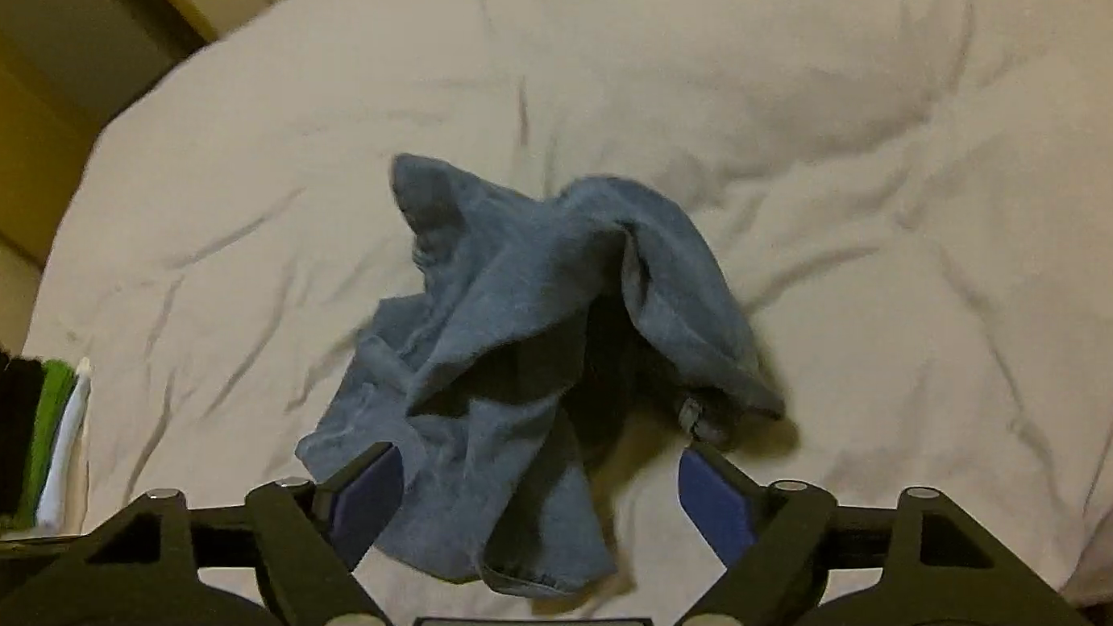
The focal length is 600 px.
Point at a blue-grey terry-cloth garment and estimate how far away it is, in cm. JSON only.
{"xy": [574, 304], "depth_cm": 35.7}
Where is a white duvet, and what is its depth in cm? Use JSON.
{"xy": [901, 75], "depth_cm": 41.9}
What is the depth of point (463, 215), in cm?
52.7
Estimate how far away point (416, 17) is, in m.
0.757
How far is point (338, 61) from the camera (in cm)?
78.2
